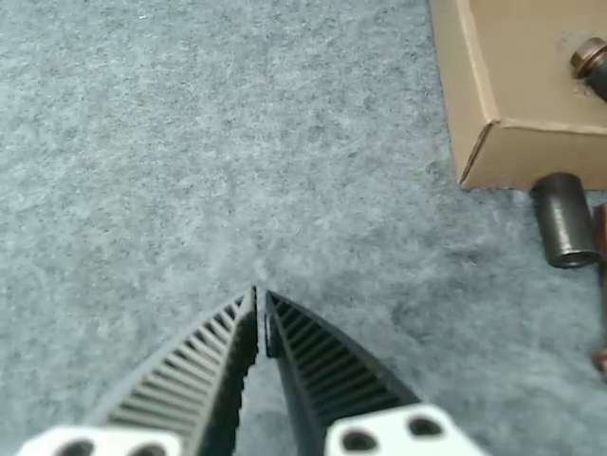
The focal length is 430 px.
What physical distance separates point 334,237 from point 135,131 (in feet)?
0.364

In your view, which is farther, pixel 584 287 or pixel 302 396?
pixel 584 287

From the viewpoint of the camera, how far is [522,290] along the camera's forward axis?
0.539ft

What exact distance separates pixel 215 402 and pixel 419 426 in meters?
0.039

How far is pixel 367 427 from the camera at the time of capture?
0.244 ft

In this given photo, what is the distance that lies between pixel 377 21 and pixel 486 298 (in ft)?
0.515

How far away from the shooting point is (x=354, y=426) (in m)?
0.074

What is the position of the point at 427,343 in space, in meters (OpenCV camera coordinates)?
(0.046, 0.041, 0.158)

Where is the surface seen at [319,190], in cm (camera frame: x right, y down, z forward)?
(0.7, -1.8, 18.6)

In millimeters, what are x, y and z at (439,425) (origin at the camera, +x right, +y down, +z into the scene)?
(24, 34, 76)

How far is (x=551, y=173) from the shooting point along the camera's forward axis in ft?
0.579

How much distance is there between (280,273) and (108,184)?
9.0 centimetres

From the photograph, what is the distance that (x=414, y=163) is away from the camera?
190mm

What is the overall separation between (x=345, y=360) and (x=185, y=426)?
1.45 inches

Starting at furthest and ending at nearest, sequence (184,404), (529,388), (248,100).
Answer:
(248,100) → (529,388) → (184,404)

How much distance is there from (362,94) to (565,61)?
11.1 centimetres

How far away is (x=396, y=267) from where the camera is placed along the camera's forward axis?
0.554ft

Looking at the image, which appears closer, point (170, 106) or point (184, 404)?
point (184, 404)

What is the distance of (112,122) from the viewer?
20.9 cm

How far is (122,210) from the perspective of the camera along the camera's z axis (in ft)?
0.621

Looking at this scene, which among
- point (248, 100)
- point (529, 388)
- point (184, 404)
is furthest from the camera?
point (248, 100)

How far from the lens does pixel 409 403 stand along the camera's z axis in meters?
0.084

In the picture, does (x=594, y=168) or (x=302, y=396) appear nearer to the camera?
(x=302, y=396)
